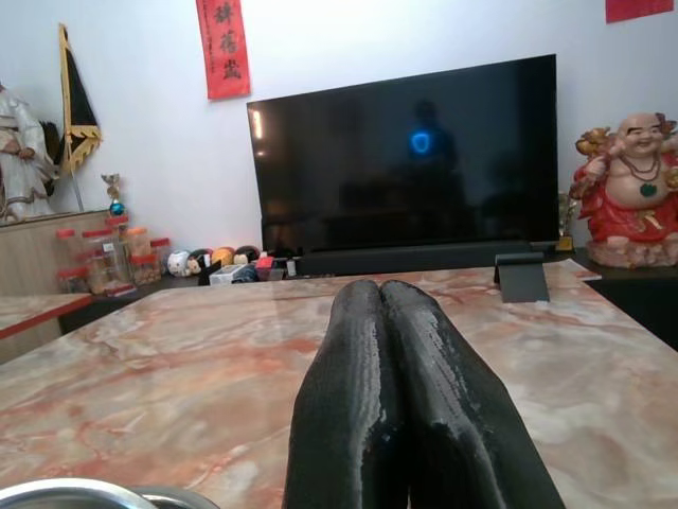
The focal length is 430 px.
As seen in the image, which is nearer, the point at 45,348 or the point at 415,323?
the point at 415,323

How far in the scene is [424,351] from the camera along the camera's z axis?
0.069 metres

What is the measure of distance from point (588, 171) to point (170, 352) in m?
1.260

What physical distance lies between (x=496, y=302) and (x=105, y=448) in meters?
0.521

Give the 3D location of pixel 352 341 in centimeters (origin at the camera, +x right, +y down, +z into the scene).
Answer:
(0.2, 1.6, 7.1)

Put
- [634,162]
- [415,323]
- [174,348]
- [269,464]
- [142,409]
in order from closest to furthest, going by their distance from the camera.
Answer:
[415,323], [269,464], [142,409], [174,348], [634,162]

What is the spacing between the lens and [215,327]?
68.0 centimetres

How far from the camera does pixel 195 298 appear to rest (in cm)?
88.7

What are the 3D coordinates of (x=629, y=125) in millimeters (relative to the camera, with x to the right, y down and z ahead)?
(859, -359, 1264)

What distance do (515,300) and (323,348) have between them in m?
0.620

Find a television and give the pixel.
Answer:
(409, 159)

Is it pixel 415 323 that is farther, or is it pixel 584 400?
pixel 584 400

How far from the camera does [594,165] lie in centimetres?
128.4

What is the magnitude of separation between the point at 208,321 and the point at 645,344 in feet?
1.985

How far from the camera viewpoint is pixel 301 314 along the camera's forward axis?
0.693 meters

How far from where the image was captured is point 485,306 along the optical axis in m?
0.629

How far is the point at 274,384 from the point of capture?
464mm

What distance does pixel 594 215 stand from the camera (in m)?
1.340
